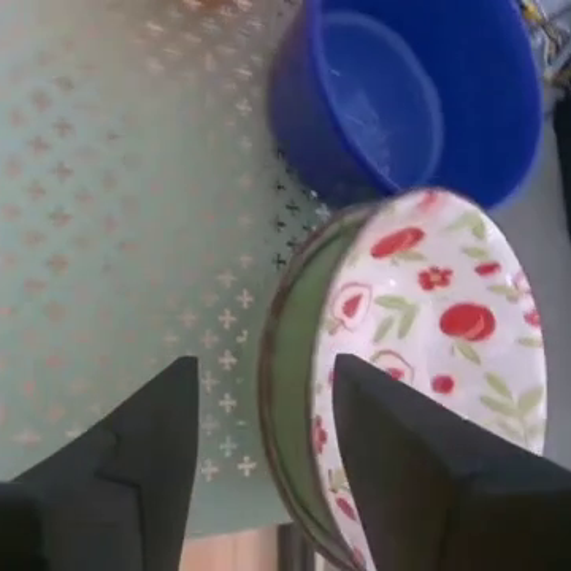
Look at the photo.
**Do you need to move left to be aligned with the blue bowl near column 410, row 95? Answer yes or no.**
no

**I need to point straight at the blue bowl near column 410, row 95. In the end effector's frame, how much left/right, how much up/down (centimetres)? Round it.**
The alignment correction needed for the blue bowl near column 410, row 95 in the end effector's frame is 8 cm right and 6 cm up.

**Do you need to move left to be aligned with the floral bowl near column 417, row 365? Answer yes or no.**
no

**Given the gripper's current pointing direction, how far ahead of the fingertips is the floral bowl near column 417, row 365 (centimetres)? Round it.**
Estimated 9 cm.

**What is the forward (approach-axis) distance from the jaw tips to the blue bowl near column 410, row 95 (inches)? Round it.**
7 in from the fingertips.

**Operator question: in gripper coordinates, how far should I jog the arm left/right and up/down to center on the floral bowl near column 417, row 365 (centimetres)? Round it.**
The gripper should go 7 cm right and 5 cm down.

